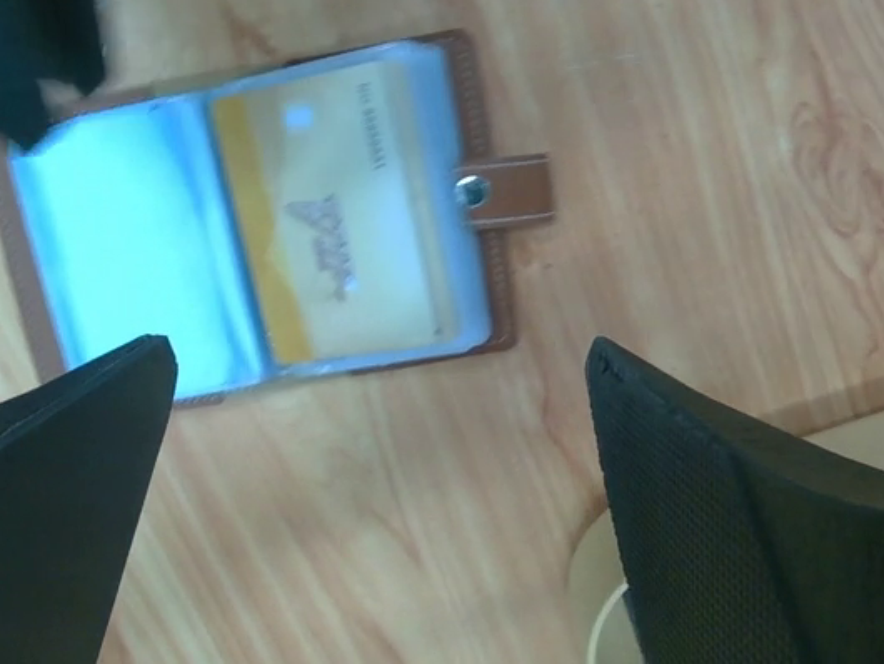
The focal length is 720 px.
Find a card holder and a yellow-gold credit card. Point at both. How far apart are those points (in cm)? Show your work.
Card holder: pixel (502, 192), depth: about 22.0 cm
Yellow-gold credit card: pixel (321, 155), depth: about 21.1 cm
Difference across the image: about 5.6 cm
Depth difference = 22.0 - 21.1 = 0.9 cm
Distance = sqrt(difference across the image^2 + depth difference^2) = sqrt(5.6^2 + 0.9^2) = 5.7 cm
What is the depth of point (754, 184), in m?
0.229
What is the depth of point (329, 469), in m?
0.250
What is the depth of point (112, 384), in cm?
11.9
